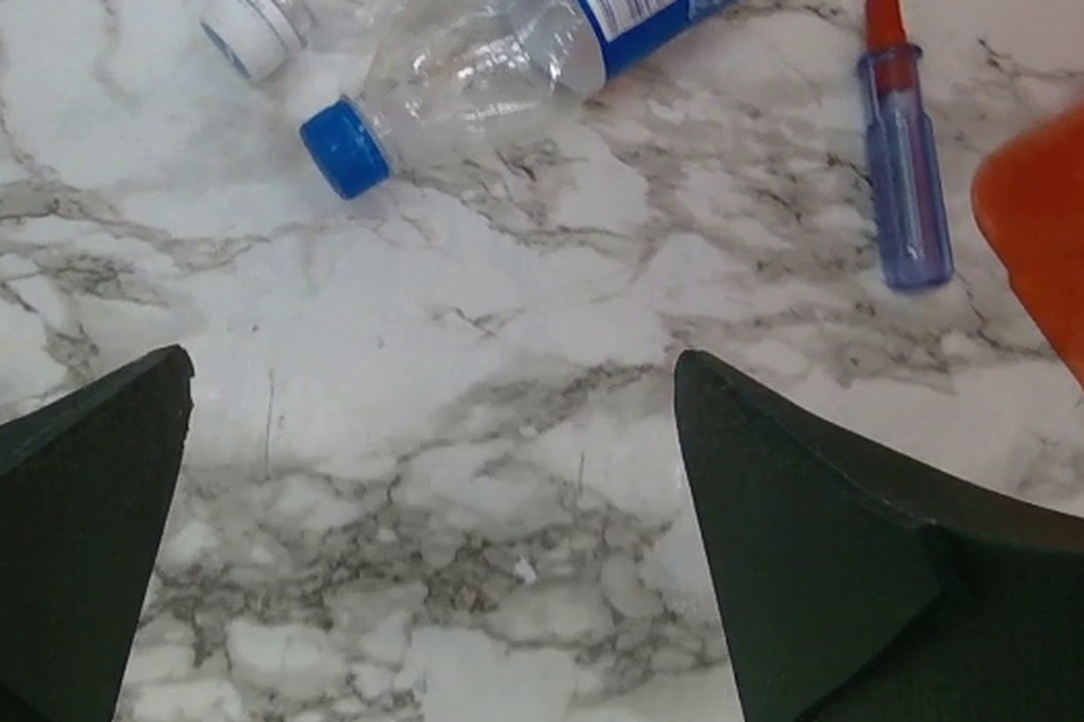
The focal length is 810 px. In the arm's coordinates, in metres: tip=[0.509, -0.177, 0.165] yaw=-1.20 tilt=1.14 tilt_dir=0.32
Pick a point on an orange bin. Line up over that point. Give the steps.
Orange bin: at (1047, 193)
Spot straight below the gripper: (401, 425)
Error right in the image ≈ 0.228 m
Error up in the image ≈ 0.081 m
Image right, in the arm's axes = (cos(yaw), sin(yaw)) = (cos(-1.20), sin(-1.20)) = (0.362, -0.932)
Image up, in the arm's axes = (-sin(yaw), cos(yaw)) = (0.932, 0.362)
Move = error right × image right + error up × image up = 0.228 × (0.362, -0.932) + 0.081 × (0.932, 0.362) = (0.158, -0.183) m
Target = tip + move = (0.509, -0.177) + (0.158, -0.183) = (0.667, -0.360) m
Distance to move = √(0.158² + (-0.183)²) = 0.242 m
Lined up already (within 0.02 m)? 0.242 ≥ 0.02, so no
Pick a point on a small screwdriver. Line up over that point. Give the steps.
Small screwdriver: at (909, 214)
Spot straight below the gripper: (401, 425)
Error right in the image ≈ 0.186 m
Error up in the image ≈ 0.077 m
Image right, in the arm's axes = (cos(yaw), sin(yaw)) = (cos(-1.20), sin(-1.20)) = (0.362, -0.932)
Image up, in the arm's axes = (-sin(yaw), cos(yaw)) = (0.932, 0.362)
Move = error right × image right + error up × image up = 0.186 × (0.362, -0.932) + 0.077 × (0.932, 0.362) = (0.139, -0.145) m
Target = tip + move = (0.509, -0.177) + (0.139, -0.145) = (0.648, -0.322) m
Distance to move = √(0.139² + (-0.145)²) = 0.201 m
Lined up already (within 0.02 m)? 0.201 ≥ 0.02, so no
